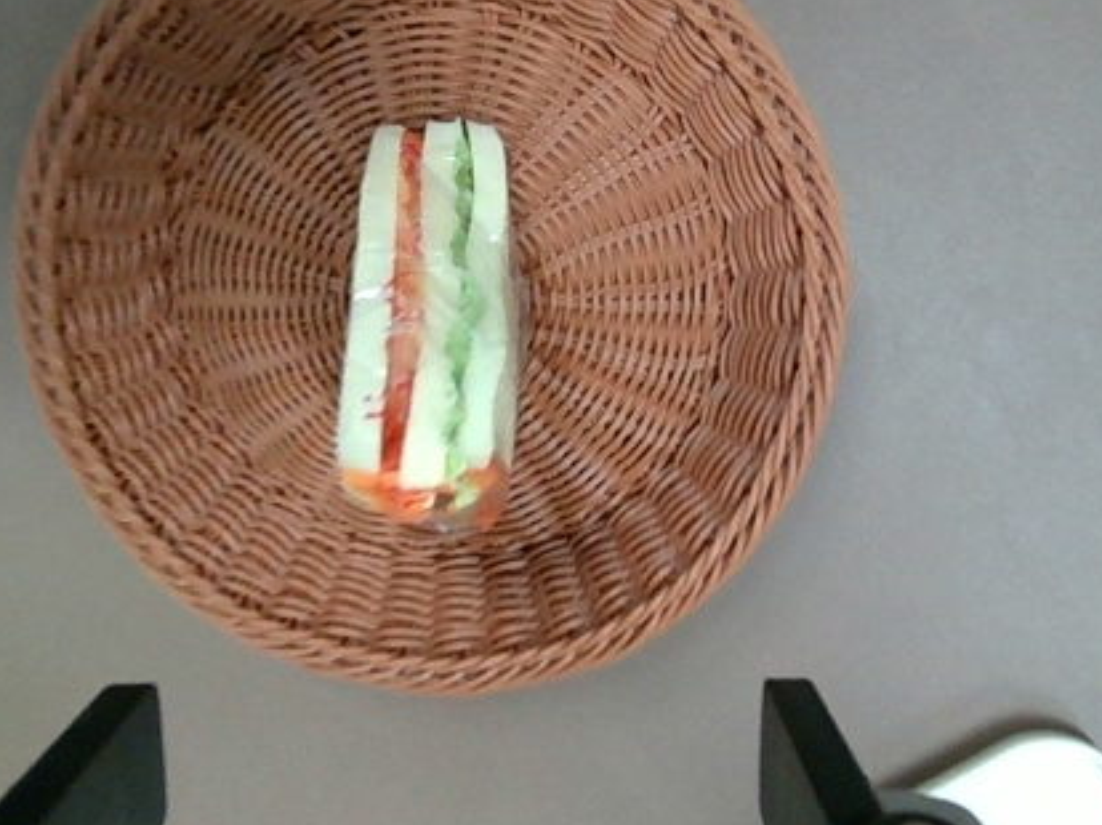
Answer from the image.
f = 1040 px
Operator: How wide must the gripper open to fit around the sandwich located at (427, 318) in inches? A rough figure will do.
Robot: Best guess: 2 inches.
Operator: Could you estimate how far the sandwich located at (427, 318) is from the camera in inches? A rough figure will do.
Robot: 12 inches or so.
